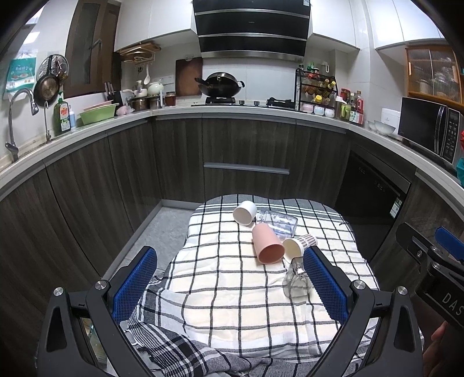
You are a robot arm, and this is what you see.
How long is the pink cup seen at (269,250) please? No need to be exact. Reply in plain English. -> About 12 centimetres.
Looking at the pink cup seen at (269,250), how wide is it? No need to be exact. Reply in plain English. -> It measures about 7 centimetres.
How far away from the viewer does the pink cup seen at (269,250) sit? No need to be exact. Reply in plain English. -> It's about 45 centimetres away.
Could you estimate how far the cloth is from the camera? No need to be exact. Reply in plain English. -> It's roughly 32 centimetres from the lens.
